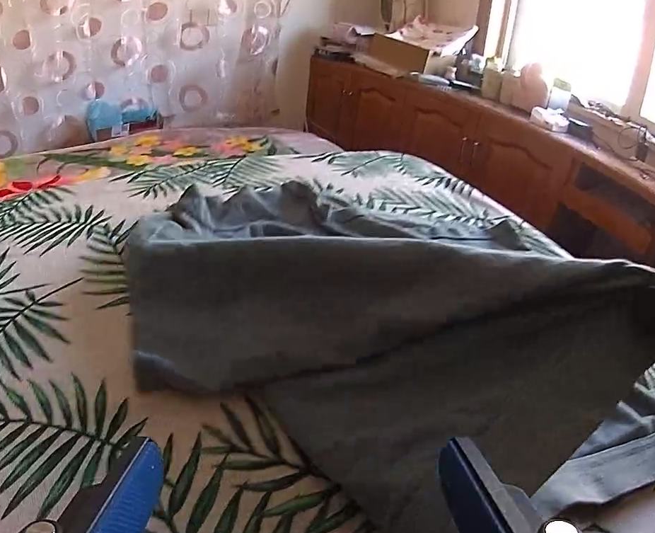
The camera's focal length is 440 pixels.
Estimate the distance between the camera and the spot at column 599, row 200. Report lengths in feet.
3.6 ft
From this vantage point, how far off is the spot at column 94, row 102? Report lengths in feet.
5.4 ft
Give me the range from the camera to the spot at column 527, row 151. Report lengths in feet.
4.2 ft
